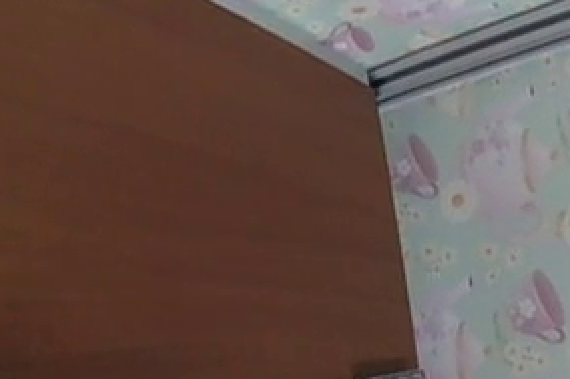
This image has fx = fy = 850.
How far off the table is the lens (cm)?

About 32.6 cm.

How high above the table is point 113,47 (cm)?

About 0.0 cm.

